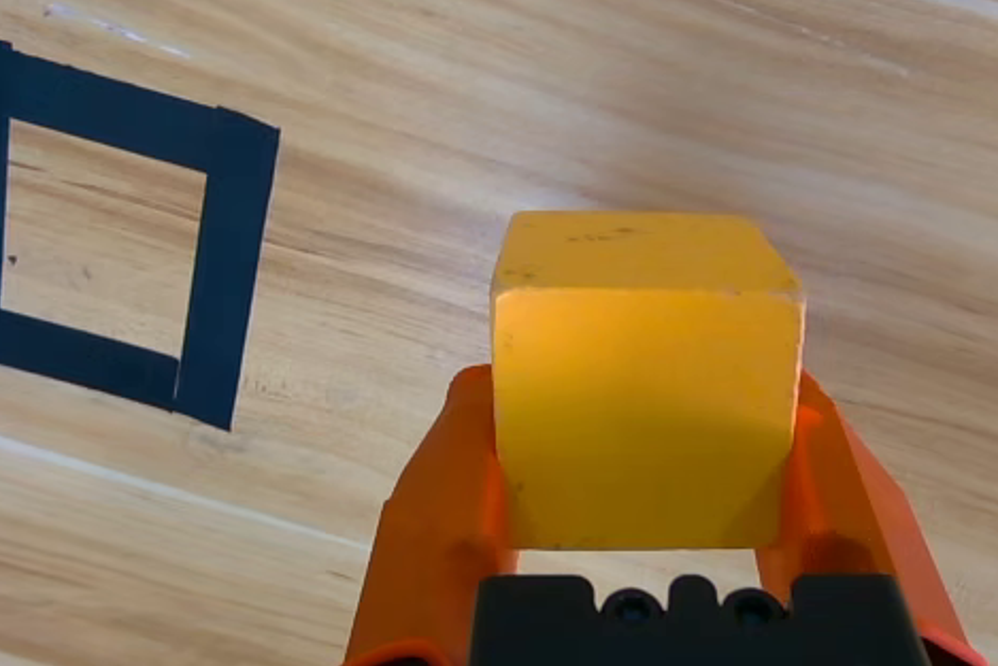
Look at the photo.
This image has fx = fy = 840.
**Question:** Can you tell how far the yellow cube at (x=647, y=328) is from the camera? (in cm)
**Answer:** Looks like 11 centimeters.

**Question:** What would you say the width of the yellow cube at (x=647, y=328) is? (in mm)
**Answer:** Looks like 42 millimeters.

